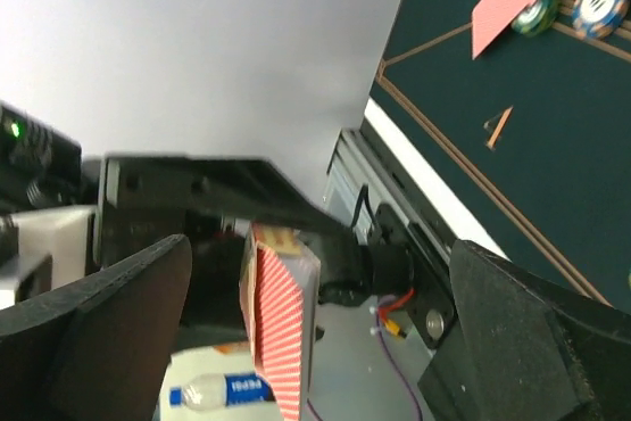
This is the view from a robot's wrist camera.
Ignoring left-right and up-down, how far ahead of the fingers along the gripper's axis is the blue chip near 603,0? Around 23 centimetres
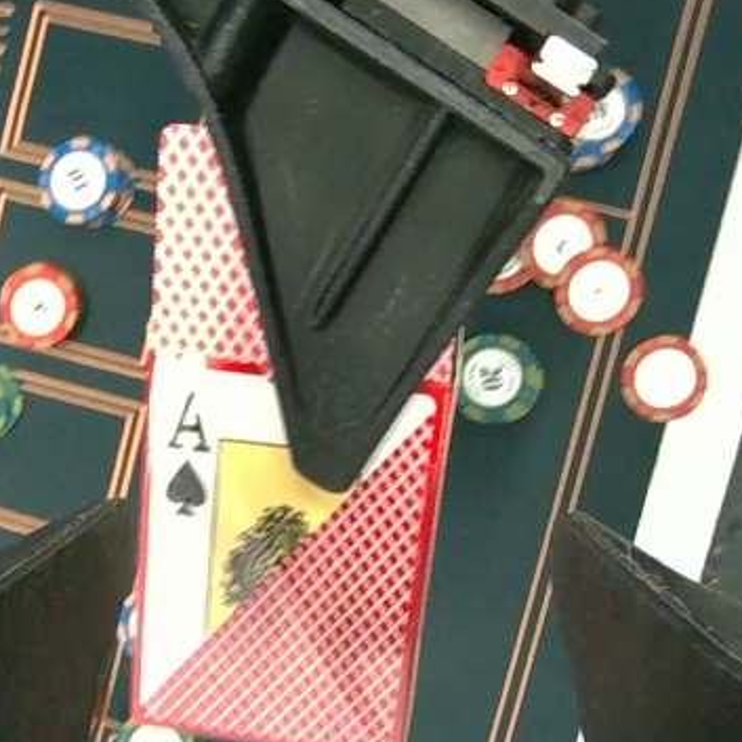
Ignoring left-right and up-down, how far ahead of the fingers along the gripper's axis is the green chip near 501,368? Around 18 centimetres
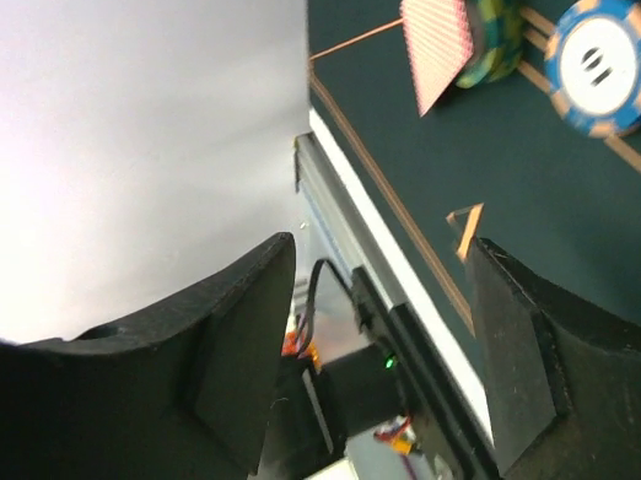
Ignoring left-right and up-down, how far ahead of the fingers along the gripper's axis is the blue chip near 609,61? Around 3 centimetres
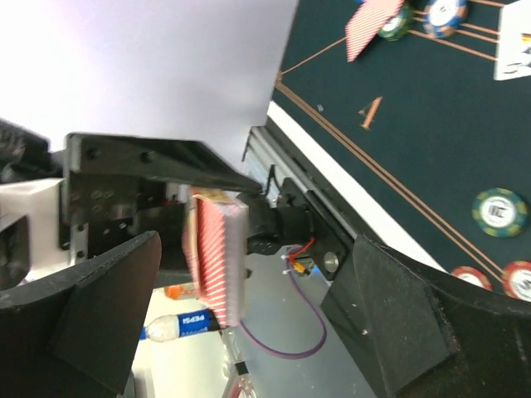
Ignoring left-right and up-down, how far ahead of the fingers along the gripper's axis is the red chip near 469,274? Around 6 centimetres
